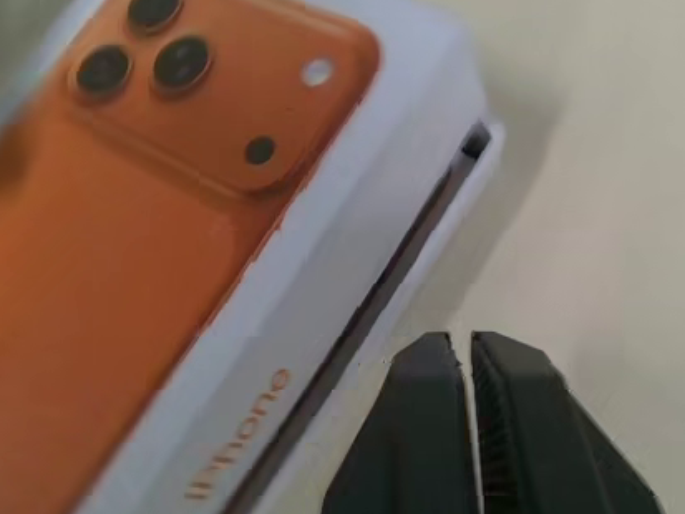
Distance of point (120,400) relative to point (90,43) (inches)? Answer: 3.4
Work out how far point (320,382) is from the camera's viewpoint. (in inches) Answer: 5.7
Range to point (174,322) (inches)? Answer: 5.1
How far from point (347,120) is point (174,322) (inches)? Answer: 2.1
